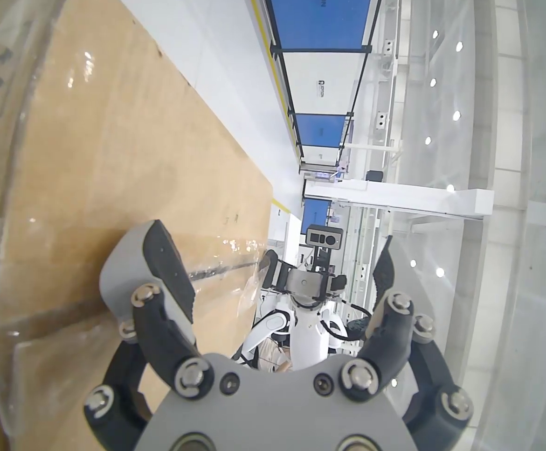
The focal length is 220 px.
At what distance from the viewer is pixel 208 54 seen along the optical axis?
56.52 inches

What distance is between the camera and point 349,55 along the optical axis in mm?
2544

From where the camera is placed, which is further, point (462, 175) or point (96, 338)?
point (462, 175)

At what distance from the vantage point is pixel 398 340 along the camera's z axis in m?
0.067

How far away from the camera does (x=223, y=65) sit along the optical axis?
164.2cm

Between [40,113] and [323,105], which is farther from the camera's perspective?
[323,105]

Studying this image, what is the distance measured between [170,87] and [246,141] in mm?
2358

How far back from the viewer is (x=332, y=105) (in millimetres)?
3563

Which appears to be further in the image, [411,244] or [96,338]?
[411,244]

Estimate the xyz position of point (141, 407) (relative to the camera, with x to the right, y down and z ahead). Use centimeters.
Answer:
(-4.2, 5.8, 6.8)

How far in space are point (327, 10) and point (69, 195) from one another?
9.553ft

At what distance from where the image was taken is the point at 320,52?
2.565 meters

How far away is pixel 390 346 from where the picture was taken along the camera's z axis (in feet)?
0.215

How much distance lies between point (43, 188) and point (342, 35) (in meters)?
3.113

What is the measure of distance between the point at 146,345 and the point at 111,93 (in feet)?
0.301

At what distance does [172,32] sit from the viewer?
1.093 metres

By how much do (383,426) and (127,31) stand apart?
0.154 metres

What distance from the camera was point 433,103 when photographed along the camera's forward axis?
5.287 meters

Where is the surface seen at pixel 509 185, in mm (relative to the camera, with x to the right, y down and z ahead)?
(5014, -848, 4300)

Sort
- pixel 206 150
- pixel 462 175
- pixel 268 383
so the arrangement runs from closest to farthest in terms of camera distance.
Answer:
1. pixel 268 383
2. pixel 206 150
3. pixel 462 175

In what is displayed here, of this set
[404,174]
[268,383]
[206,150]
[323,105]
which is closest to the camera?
[268,383]

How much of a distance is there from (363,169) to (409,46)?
331.7 cm

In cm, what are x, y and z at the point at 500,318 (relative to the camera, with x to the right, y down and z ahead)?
(484.1, 199.5, 429.9)
